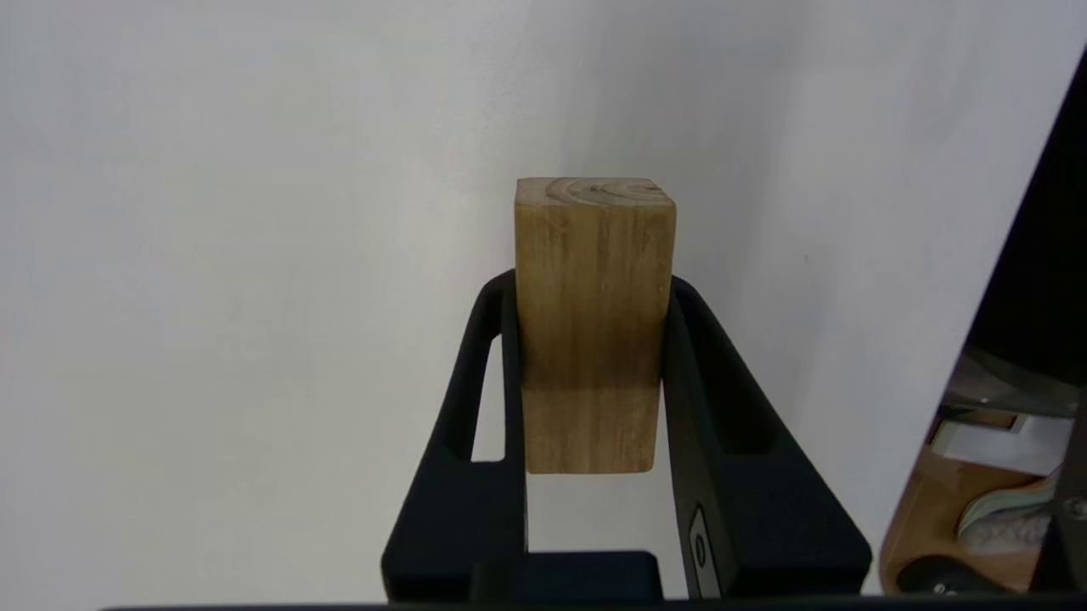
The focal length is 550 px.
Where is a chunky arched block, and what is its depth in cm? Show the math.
Location: (592, 322)
Endpoints: (519, 325), (664, 325)
Apparent size = 664 − 519 = 145 px
Real size ≈ 2.8 cm
Distance from the camera = focal length × real size / apparent size = 550 × 2.8 / 145 = 10.6 cm
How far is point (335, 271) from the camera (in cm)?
18.4
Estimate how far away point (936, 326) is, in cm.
19.2
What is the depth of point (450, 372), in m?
0.196
